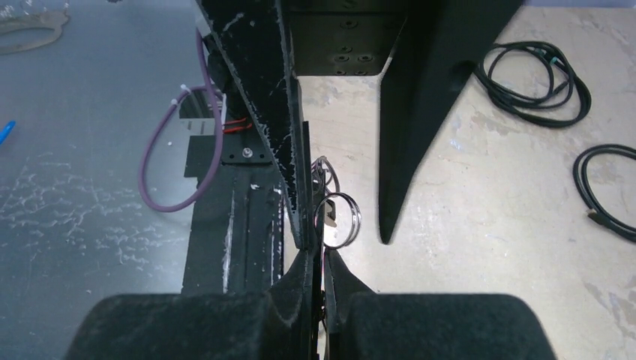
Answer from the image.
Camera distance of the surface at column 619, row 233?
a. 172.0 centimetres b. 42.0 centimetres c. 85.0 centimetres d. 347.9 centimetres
b.

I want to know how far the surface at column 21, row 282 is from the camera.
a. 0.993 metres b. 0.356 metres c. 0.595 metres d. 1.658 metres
b.

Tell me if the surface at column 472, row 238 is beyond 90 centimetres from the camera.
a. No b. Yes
a.

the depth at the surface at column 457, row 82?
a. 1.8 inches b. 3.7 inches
b.

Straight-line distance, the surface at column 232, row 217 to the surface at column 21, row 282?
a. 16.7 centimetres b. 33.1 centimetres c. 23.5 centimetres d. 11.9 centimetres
c.

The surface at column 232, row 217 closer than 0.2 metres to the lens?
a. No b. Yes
a.

